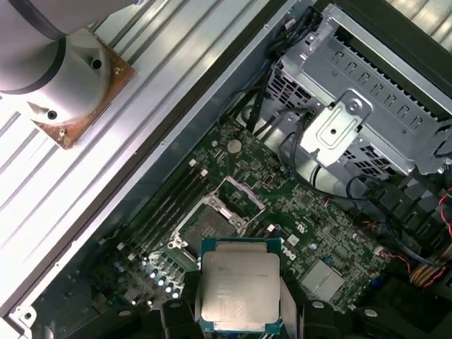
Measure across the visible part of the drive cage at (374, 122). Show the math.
True span ≈ 19.2 cm
Opposite edges: (287, 51), (435, 172)
Span in the image = √((435 - 287)² + (172 - 51)²) = 191 px
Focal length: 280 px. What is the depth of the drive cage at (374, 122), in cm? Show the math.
Distance from the camera = focal length × true span / span in the image = 280 × 19.2 / 191 = 28.1 cm
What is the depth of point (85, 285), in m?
0.334
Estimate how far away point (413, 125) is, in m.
0.307
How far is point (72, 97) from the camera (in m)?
0.363
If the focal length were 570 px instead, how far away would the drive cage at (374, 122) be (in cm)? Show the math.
Distance from the camera = focal length × true span / span in the image = 570 × 19.2 / 191 = 57.3 cm
